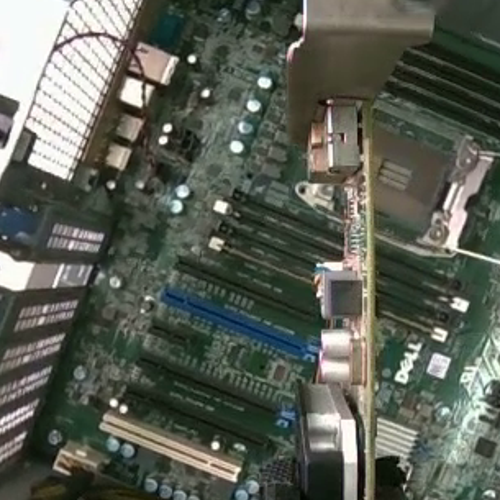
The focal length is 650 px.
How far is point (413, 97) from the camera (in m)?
0.384
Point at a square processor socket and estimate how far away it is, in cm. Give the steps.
Pixel: (409, 169)
Opposite edges: (386, 215), (417, 141)
Apparent size = √((417 - 386)² + (215 - 141)²) = 80 px
True size ≈ 4.8 cm
Depth = focal length · true size / apparent size = 650 · 4.8 / 80 = 39.0 cm
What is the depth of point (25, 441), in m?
0.377
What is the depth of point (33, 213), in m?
0.275
